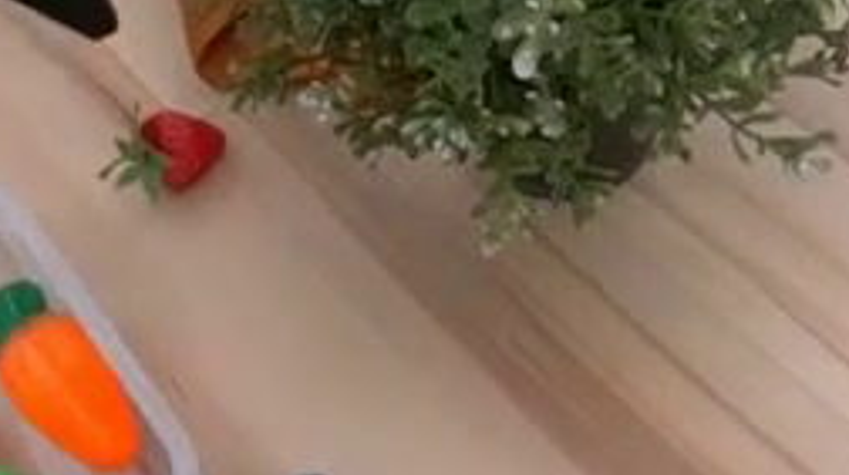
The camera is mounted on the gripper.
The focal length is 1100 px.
**Question:** I'd like the distance from the camera to the carrot. [cm]
**Answer:** 40.5

**Question:** How wide is the strawberry where the fingers would close on it (cm)?
**Answer:** 3.9

**Question:** For this image, determine the depth of the strawberry. [cm]
**Answer:** 45.5

